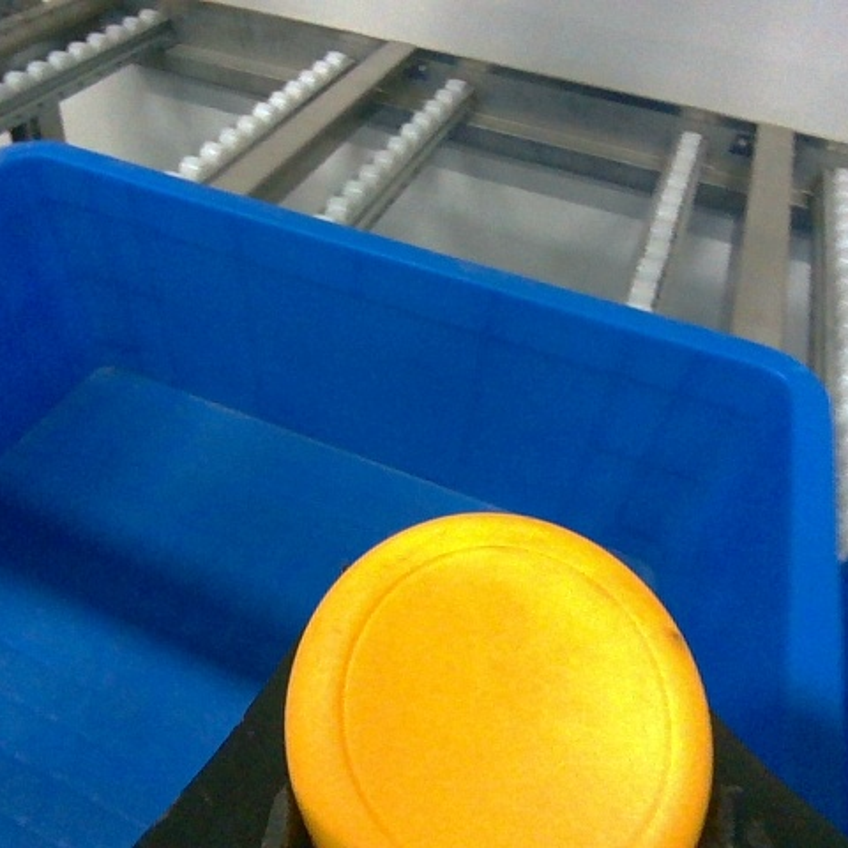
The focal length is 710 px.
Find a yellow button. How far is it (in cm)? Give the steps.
Position in the image: (493, 689)
Edge pixels: (290, 681), (698, 681)
Apparent span = 698 − 290 = 408 px
Physical span ≈ 3.9 cm
Distance = focal length × physical span ÷ apparent span = 710 × 3.9 ÷ 408 = 6.8 cm
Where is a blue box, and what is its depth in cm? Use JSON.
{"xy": [128, 401], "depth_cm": 46.7}
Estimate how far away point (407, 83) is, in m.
0.887
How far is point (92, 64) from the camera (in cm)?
89.9
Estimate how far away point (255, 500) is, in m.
0.425
